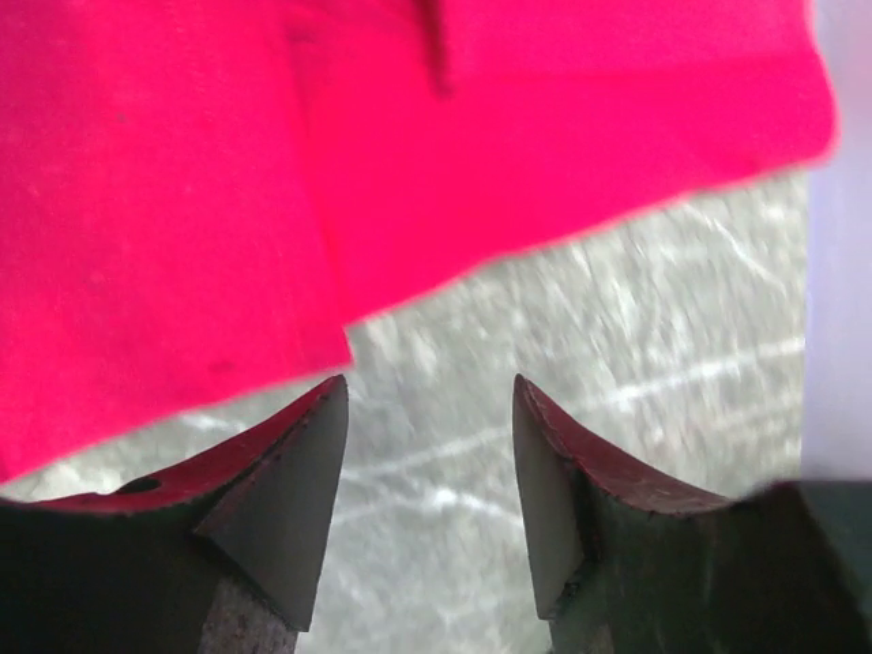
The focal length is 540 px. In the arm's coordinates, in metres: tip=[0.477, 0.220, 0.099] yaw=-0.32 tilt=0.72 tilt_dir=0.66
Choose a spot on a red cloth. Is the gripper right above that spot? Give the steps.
Red cloth: pixel (237, 176)
Spot straight below the gripper: (354, 321)
Error right in the picture ≈ -0.039 m
Error up in the picture ≈ 0.057 m
Picture right, in the arm's axes = (cos(yaw), sin(yaw)) = (cos(-0.32), sin(-0.32)) = (0.949, -0.315)
Picture up, in the arm's axes = (-sin(yaw), cos(yaw)) = (0.315, 0.949)
Move = error right × picture right + error up × picture up = -0.039 × (0.949, -0.315) + 0.057 × (0.315, 0.949) = (-0.019, 0.066) m
New position = tip + move = (0.477, 0.220) + (-0.019, 0.066) = (0.458, 0.286) m
Length of the move = √((-0.019)² + 0.066²) = 0.069 m
Lined up (within 0.02 m)? 0.069 ≥ 0.02, so no
